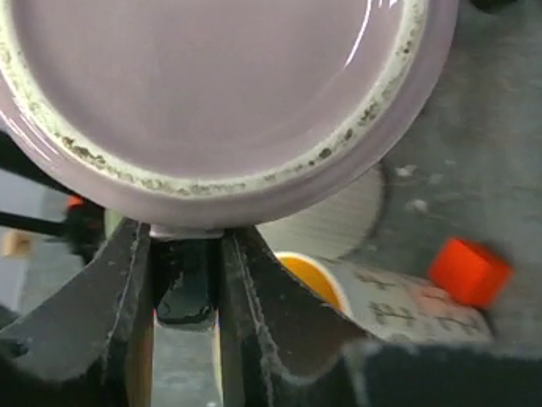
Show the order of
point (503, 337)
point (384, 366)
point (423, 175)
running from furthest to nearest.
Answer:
point (423, 175)
point (503, 337)
point (384, 366)

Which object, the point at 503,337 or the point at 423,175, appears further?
the point at 423,175

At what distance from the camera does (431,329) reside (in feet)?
1.071

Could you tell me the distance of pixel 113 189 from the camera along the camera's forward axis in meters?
0.107

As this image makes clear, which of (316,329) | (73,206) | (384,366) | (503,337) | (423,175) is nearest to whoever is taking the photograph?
(384,366)

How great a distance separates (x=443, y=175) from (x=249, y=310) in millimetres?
338

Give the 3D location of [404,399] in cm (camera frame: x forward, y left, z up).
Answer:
(3.4, -0.6, -0.9)

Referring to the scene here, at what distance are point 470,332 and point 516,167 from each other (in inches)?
3.66

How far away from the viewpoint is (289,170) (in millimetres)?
110

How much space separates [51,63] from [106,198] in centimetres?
2.4

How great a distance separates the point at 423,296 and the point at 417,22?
0.822 feet

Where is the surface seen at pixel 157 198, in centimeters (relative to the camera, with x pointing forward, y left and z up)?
(10.9, 1.8, 0.1)

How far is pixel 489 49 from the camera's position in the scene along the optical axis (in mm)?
402

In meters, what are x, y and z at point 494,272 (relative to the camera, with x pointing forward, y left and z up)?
(0.363, -0.112, -0.034)

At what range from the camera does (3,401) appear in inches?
1.55

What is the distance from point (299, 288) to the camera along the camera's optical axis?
3.87 inches

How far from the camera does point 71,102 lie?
10.4 centimetres

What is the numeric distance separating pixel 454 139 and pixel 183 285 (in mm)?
312

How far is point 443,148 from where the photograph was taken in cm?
41.3

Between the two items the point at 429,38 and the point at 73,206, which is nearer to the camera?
the point at 429,38

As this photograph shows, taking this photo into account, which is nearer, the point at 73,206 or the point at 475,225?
the point at 475,225

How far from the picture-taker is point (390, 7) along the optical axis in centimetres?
10.7

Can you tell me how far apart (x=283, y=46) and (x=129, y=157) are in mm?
30
